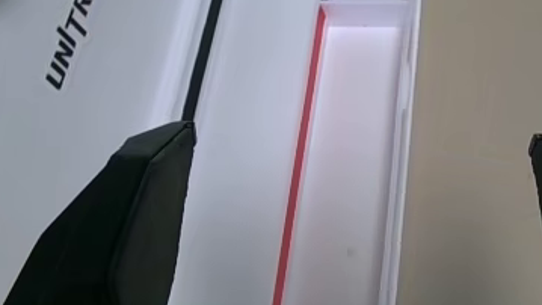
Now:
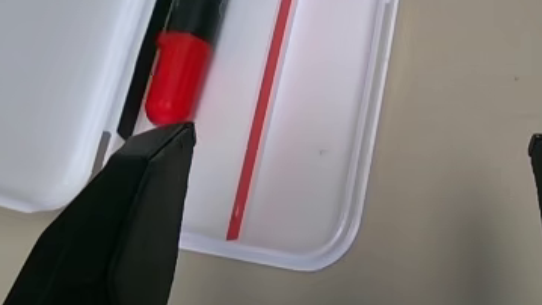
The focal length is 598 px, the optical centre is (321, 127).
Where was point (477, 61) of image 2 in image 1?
[492, 159]
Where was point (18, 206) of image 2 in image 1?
out of view
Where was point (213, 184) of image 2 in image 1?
[247, 293]
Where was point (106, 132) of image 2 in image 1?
hidden
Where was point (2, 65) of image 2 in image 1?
[43, 192]
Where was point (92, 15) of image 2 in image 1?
[123, 133]
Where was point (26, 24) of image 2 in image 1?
[64, 150]
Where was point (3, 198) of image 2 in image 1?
out of view
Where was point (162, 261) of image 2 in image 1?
on the gripper
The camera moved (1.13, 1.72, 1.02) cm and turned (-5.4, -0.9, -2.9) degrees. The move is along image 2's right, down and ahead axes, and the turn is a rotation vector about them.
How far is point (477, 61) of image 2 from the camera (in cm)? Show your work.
Match in image 1: (492, 159)
Lens distortion: small
With the camera's turn undone = (492, 159) rotated by (5.4, 0.9, 2.9) degrees = (502, 112)
Parallax in y = 112 - 61 = 51 px
Pixels from centre = 112 - 127 = -15 px
Depth = (focal length × move down - pixels from centre × move ahead) / parallax = (598 × 1.72 - (-15) × 1.02) / 51 = (1028.56 - (-15.3)) / 51 = 1043.86 / 51 = 20.5 cm
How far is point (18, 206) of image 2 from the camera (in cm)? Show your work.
Match in image 1: out of view, so can't triangulate
Depth by eye ≈ 18.0 cm
